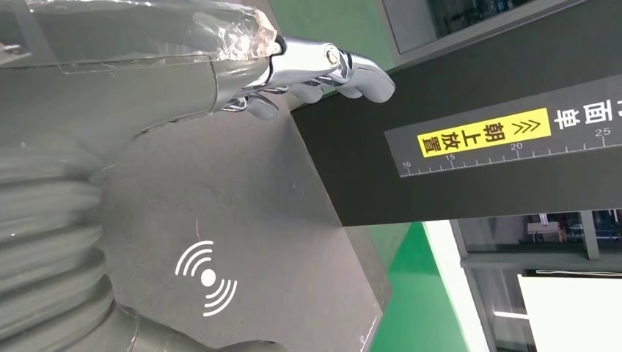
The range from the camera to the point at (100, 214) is 0.174 metres.
